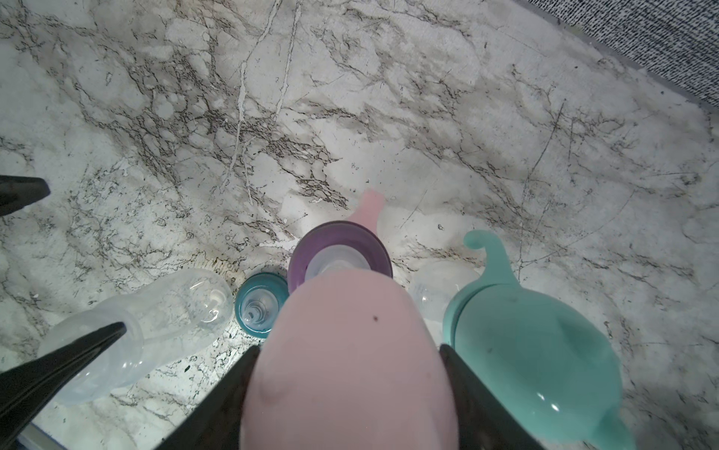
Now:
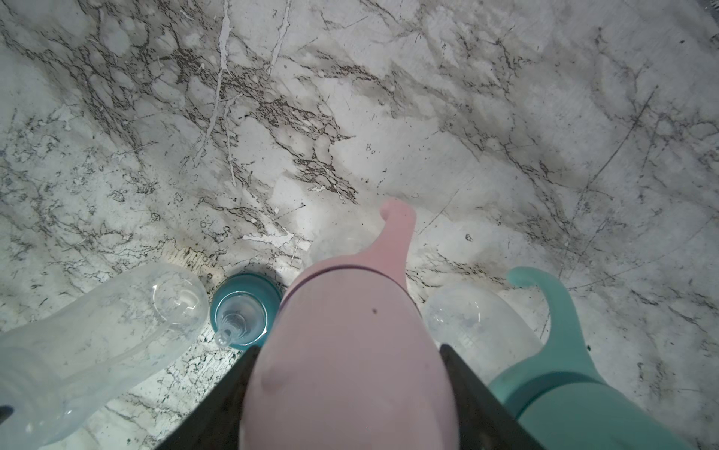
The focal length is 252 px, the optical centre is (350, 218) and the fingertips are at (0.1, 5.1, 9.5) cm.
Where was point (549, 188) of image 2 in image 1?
[498, 182]
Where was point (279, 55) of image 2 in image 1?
[282, 107]
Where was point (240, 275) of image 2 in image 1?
[258, 274]
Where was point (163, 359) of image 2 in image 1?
[194, 357]
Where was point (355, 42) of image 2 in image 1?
[336, 92]
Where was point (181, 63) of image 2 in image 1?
[210, 119]
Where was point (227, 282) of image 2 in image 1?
[247, 281]
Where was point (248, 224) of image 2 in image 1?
[263, 234]
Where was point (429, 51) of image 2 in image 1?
[391, 93]
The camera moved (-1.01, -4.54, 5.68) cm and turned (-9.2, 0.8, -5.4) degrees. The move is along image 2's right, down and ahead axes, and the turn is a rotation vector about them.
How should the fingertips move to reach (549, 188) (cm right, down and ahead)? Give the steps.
In image 1: (498, 182)
Lens distortion: small
Corrected for the turn = (498, 182) rotated by (9.2, -0.8, 5.4) degrees = (503, 154)
Parallax in x = 503 - 549 = -46 px
Pixels from centre = 503 - 350 = 153 px
Depth = (focal length · move right - pixels from centre · move ahead) / parallax = (252 · (-1.01) - 153 · 5.68) / (-46) = (-254.52 - 869.04) / (-46) = -1123.56 / (-46) = 24.4 cm
Right of the camera ≈ 19.4 cm
Down from the camera ≈ -2.7 cm
Offset = (right, down, depth) - fingertips = (19.4, -2.7, 24.4) - (0.1, 5.1, 9.5) = (19.3, -7.8, 14.9) cm
Is that point where the fingertips would close? no
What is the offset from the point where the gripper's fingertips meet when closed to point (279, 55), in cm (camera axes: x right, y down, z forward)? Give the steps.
In image 1: (282, 107)
Lens distortion: small
Corrected for the turn = (282, 107) rotated by (9.2, -0.8, 5.4) degrees = (286, 47)
Parallax in y = 47 - 55 = -8 px, too small to triangulate
Depth by eye ≈ 22.7 cm
Right of the camera ≈ -6.3 cm
Down from the camera ≈ -13.7 cm
Offset = (right, down, depth) - fingertips = (-6.3, -13.7, 22.7) - (0.1, 5.1, 9.5) = (-6.4, -18.8, 13.2) cm
Is that point where the fingertips would close? no
